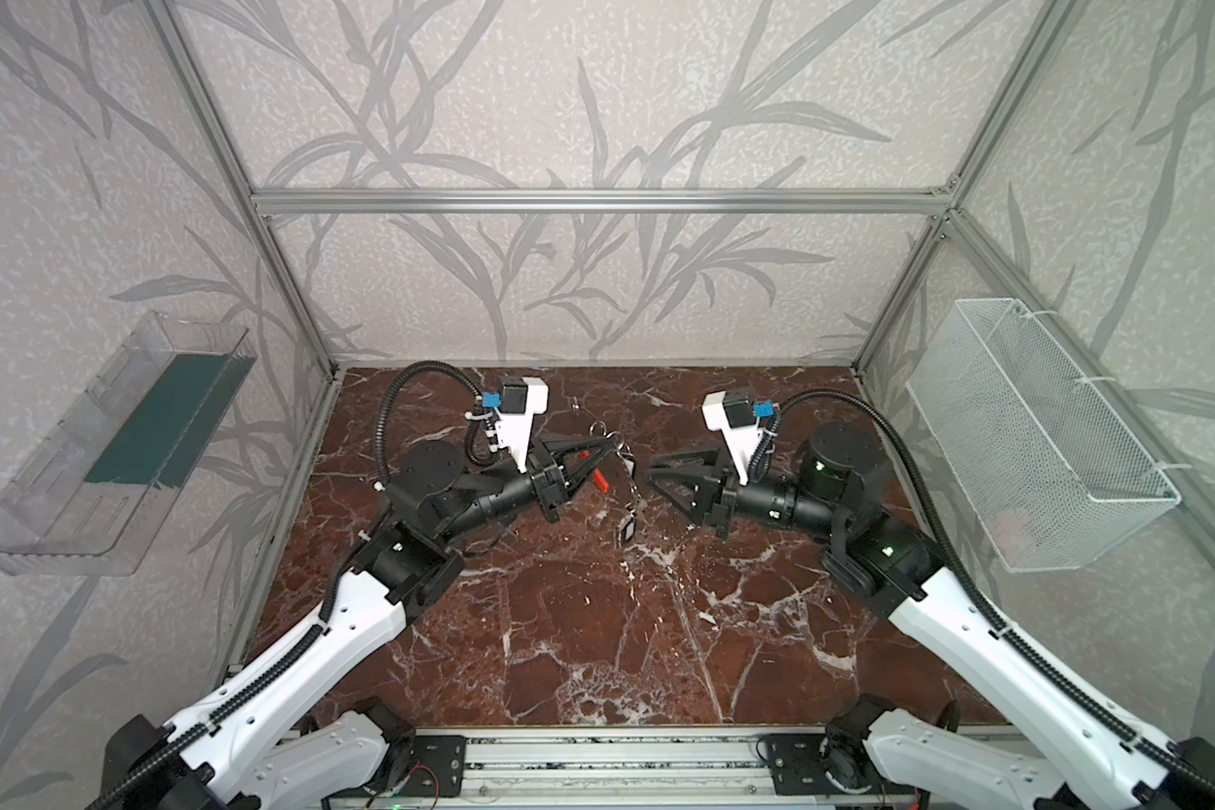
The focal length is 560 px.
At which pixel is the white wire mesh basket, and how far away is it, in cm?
(1065, 484), 62.8 cm
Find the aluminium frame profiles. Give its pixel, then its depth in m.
(269, 204), 0.957 m
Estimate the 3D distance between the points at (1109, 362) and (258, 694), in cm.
101.3
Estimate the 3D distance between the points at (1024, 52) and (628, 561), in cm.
95.7
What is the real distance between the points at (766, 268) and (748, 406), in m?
0.669
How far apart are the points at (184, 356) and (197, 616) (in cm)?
39.5
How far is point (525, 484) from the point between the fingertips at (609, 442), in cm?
10.7
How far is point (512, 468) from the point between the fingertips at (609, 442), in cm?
11.3
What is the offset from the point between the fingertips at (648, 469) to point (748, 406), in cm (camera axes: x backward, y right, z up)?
8.7, 8.5, 6.9
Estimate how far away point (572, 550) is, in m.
0.957
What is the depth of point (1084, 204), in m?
0.756
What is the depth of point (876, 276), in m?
1.122
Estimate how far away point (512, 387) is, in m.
0.550
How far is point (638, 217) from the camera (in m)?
1.023
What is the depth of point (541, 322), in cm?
120.2
